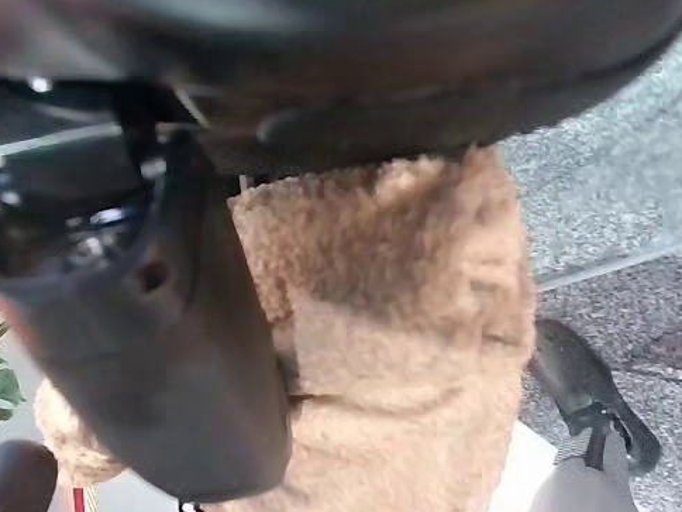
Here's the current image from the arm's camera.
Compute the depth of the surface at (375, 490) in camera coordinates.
10.3 centimetres
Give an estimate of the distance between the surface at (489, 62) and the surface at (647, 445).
58.8 centimetres
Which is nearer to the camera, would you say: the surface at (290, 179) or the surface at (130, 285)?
the surface at (130, 285)
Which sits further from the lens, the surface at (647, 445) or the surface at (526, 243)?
the surface at (647, 445)
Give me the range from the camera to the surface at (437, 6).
4.5 centimetres
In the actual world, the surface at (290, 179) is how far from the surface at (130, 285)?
4.0 centimetres
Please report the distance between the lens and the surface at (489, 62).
5.2 centimetres
